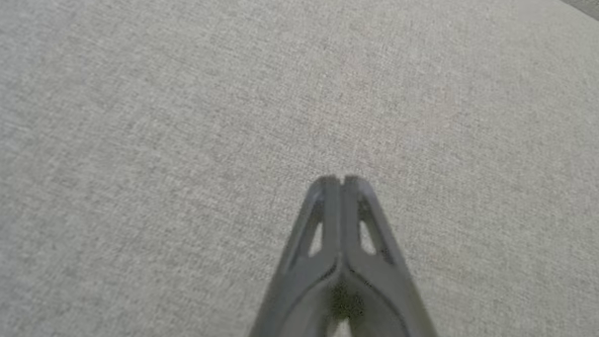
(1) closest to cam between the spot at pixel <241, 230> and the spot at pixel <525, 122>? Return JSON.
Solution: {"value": "spot at pixel <241, 230>"}
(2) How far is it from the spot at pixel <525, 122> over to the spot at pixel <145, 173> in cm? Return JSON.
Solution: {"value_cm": 17.9}
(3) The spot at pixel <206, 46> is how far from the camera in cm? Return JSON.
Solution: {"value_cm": 19.8}
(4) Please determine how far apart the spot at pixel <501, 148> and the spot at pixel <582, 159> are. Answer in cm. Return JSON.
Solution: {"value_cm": 5.1}
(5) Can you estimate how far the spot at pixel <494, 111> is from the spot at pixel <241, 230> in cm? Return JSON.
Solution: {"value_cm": 14.3}
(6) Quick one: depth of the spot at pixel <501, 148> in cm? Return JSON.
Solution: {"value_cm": 21.9}
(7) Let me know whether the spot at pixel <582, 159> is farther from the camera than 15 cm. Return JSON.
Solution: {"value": true}
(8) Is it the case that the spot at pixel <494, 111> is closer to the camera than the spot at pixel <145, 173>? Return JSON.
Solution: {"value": false}
